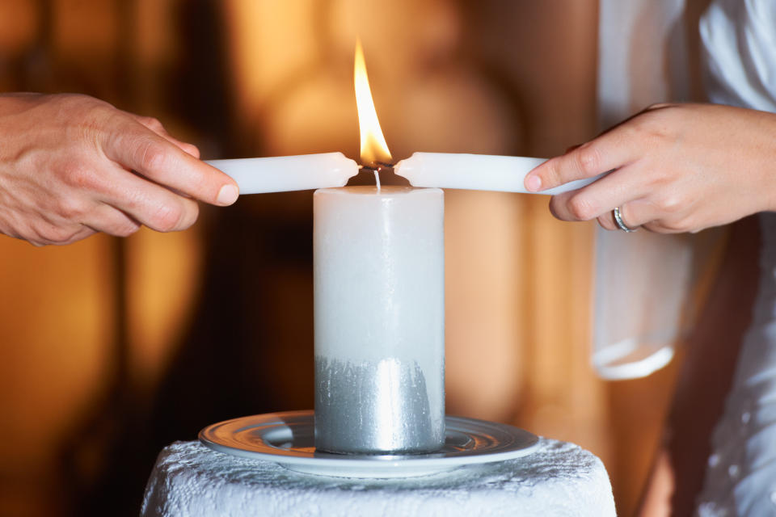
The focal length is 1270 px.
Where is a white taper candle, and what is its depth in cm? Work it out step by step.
Location: (476, 172)
Opposite edges: (395, 167), (602, 175)
Apparent size = sqrt((602 - 395)**2 + (175 - 167)**2) = 207 px
Actual size ~ 11.3 cm
Distance from the camera = focal length * actual size / apparent size = 1270 * 11.3 / 207 = 69.3 cm
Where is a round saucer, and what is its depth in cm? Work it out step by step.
Location: (304, 456)
Opposite edges: (200, 439), (532, 451)
Apparent size = sqrt((532 - 200)**2 + (451 - 439)**2) = 332 px
Actual size ~ 18.2 cm
Distance from the camera = focal length * actual size / apparent size = 1270 * 18.2 / 332 = 69.6 cm
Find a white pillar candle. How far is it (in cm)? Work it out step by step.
Location: (379, 320)
Opposite edges: (377, 189), (379, 453)
Apparent size = sqrt((379 - 377)**2 + (453 - 189)**2) = 264 px
Actual size ~ 14.4 cm
Distance from the camera = focal length * actual size / apparent size = 1270 * 14.4 / 264 = 69.3 cm
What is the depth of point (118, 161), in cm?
73.8
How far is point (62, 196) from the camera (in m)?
0.767
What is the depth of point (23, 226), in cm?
82.3
